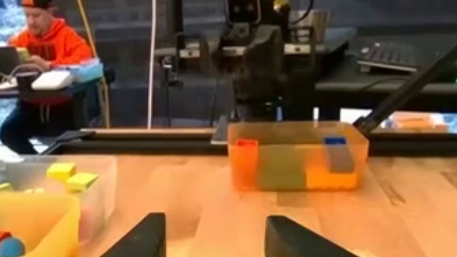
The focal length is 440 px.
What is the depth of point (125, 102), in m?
3.601
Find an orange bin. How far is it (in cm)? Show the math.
Position in the image: (287, 155)
Opposite edges: (229, 156), (366, 156)
Size in the image = 366 - 229 = 137 px
Actual size ≈ 17.9 cm
Depth = focal length * actual size / size in the image = 440 * 17.9 / 137 = 57.5 cm
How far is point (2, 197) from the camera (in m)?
0.472
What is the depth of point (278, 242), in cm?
9.3
